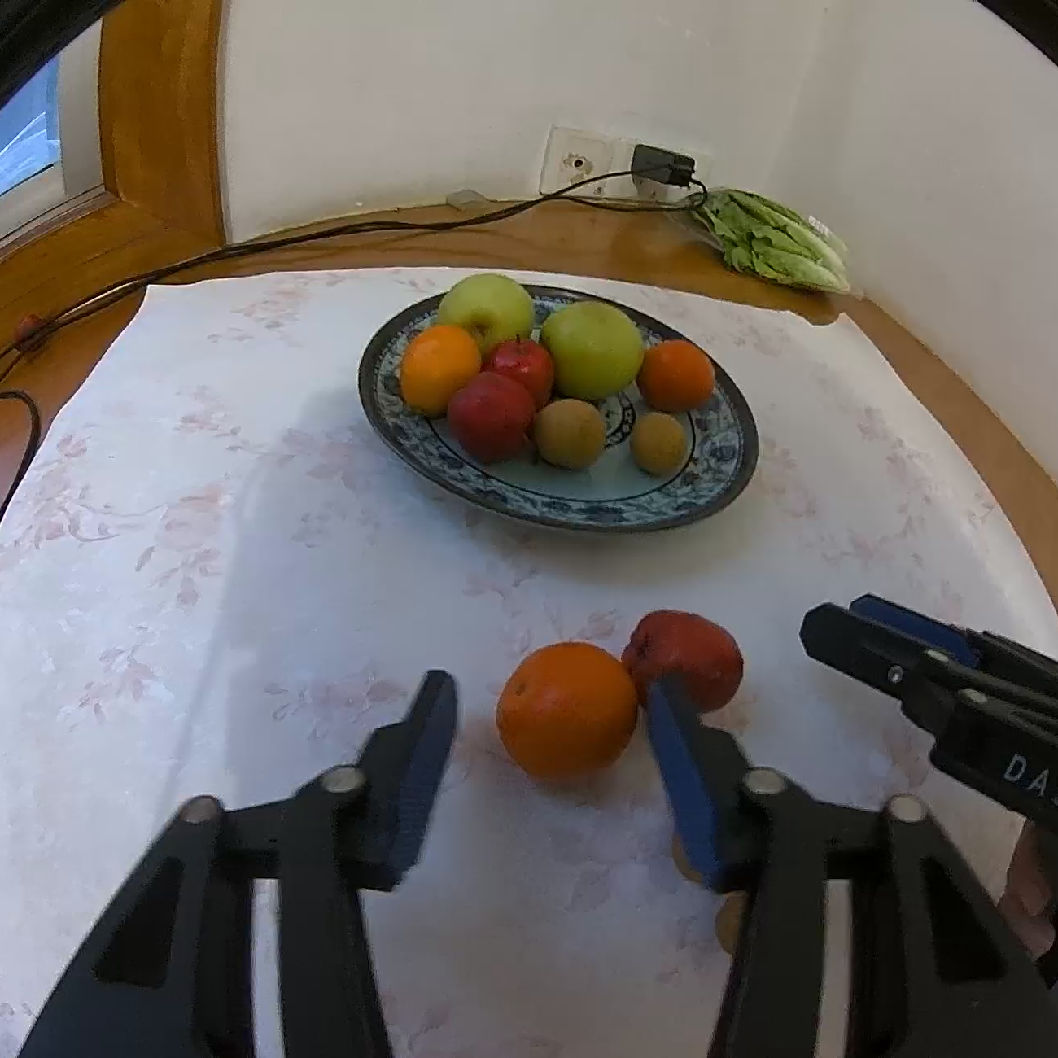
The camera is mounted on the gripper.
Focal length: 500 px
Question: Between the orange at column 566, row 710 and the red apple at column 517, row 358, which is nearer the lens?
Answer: The orange.

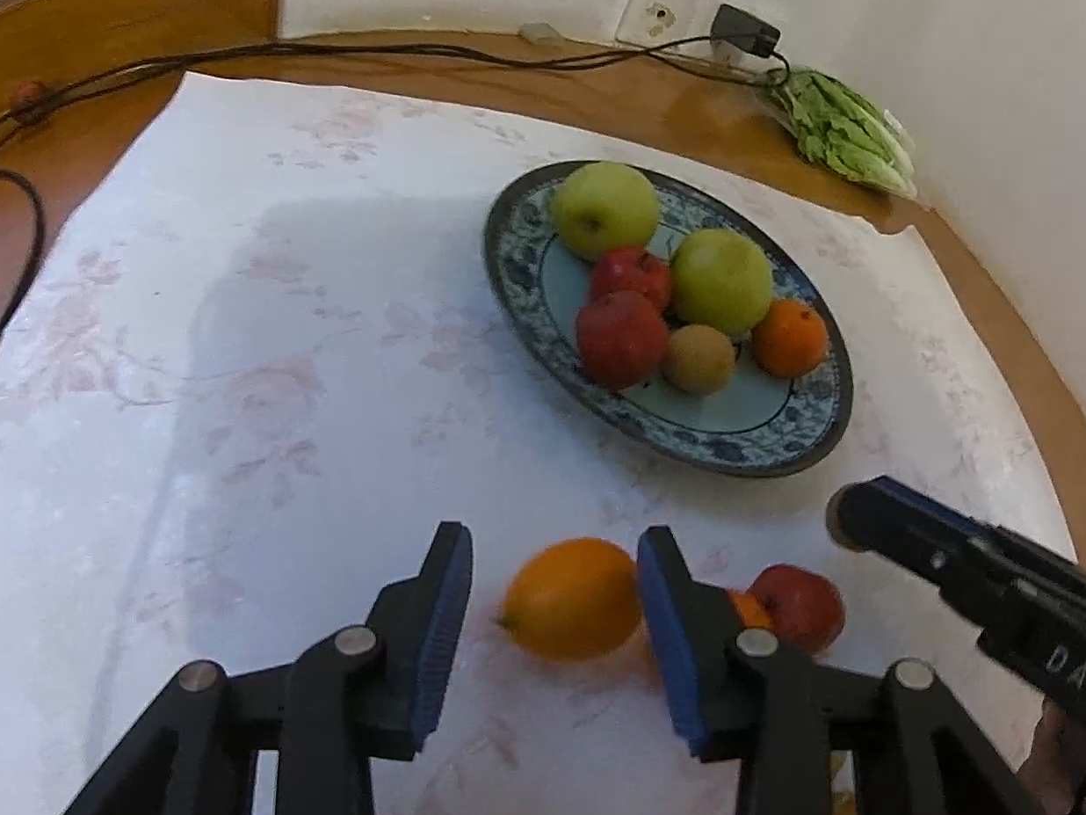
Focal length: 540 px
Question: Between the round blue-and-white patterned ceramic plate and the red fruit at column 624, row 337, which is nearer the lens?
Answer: The red fruit.

